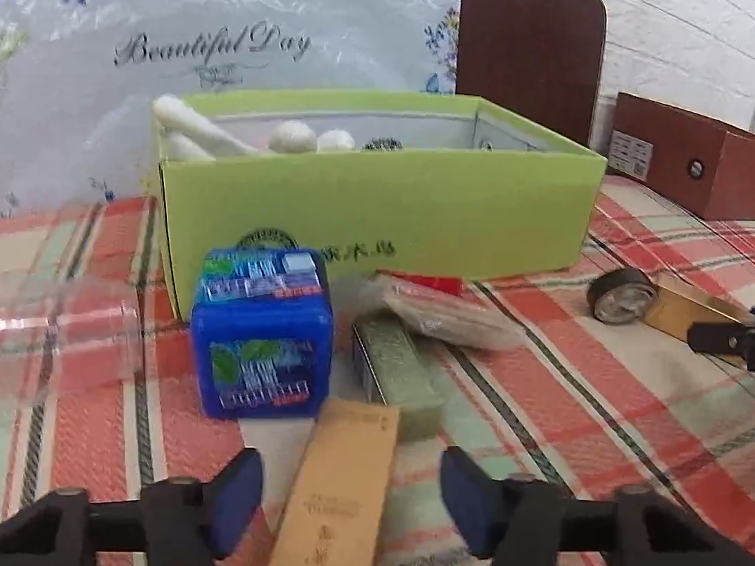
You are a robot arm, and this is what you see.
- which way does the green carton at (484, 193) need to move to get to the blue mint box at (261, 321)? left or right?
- Left
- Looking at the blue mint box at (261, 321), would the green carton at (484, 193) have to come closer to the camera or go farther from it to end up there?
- Closer
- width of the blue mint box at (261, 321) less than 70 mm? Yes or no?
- Yes
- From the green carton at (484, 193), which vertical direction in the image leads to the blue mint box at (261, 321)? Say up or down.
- Down
